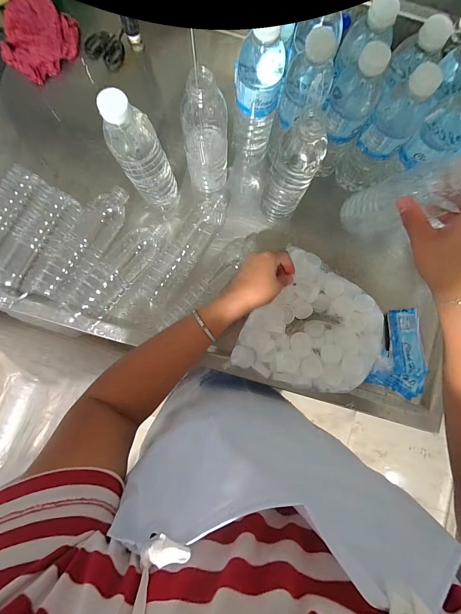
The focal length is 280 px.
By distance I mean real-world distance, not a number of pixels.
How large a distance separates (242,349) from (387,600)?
31.4 centimetres

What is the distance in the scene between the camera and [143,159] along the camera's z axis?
0.369 metres

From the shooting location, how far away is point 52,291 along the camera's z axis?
1.446 ft

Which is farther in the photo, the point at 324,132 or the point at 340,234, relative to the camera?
the point at 340,234

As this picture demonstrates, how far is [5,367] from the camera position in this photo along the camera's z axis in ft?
1.668

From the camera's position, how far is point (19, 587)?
0.455 ft

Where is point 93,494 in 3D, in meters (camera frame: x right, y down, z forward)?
(-0.098, 0.134, 0.202)

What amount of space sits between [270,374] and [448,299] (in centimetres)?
25.4

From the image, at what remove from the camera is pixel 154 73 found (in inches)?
23.45

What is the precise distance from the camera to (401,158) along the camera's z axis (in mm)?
408

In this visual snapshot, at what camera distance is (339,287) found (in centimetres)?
45.4

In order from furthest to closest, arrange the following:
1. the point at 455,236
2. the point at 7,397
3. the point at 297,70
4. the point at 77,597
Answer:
the point at 7,397
the point at 297,70
the point at 455,236
the point at 77,597

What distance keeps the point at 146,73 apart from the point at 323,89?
1.360ft

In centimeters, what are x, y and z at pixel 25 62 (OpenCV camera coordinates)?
(-36.8, -44.0, 52.3)

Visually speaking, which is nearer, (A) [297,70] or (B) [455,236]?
(B) [455,236]

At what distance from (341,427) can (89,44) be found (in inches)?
60.22

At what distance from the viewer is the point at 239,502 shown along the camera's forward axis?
0.162 meters

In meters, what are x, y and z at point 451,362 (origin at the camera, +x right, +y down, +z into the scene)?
(0.238, 0.060, 0.302)

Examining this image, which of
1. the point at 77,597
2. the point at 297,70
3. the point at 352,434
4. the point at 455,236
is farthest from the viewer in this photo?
the point at 352,434

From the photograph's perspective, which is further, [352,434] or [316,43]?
[352,434]

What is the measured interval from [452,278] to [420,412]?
294 mm

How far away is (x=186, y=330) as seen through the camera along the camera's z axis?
1.183 ft

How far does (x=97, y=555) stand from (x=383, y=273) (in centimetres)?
51.8
